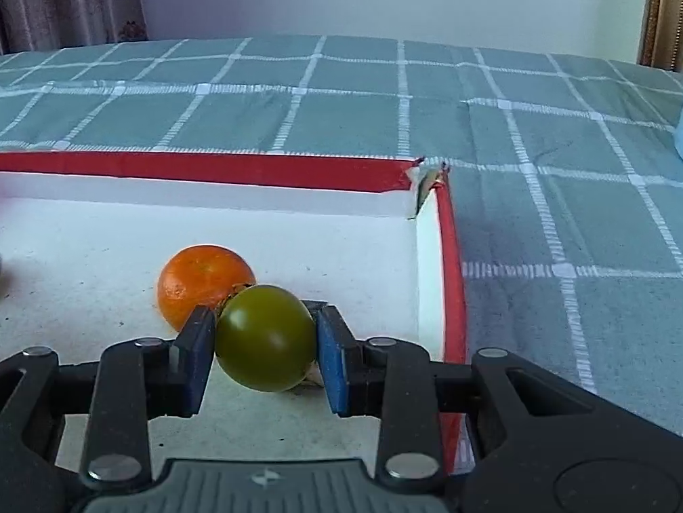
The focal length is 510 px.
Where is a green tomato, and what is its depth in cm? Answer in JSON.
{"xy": [263, 328], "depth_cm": 13.1}
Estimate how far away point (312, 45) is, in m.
0.562
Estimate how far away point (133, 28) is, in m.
1.335
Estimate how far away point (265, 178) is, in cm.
29.0
